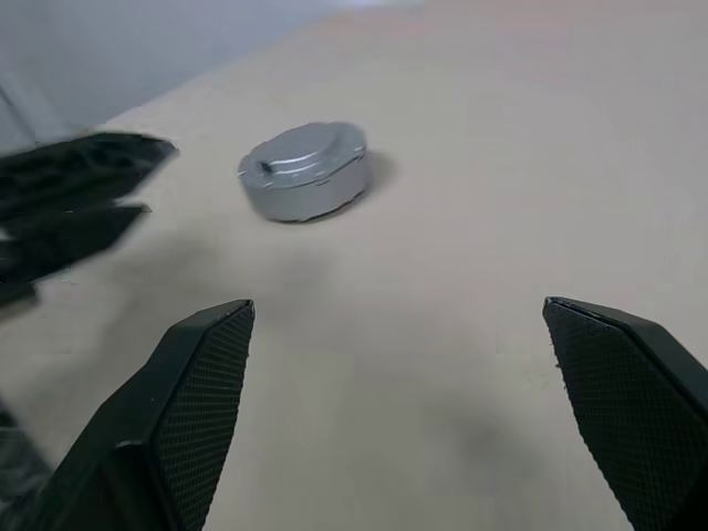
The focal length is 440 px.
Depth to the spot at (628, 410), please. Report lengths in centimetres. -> 7.1 cm
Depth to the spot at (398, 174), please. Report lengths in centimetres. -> 30.5 cm
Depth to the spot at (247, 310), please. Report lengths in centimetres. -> 9.9 cm
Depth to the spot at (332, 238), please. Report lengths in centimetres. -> 26.7 cm
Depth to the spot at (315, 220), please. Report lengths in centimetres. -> 28.7 cm
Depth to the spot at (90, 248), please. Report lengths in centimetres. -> 20.4 cm
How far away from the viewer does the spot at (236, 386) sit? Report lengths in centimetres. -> 8.9 cm
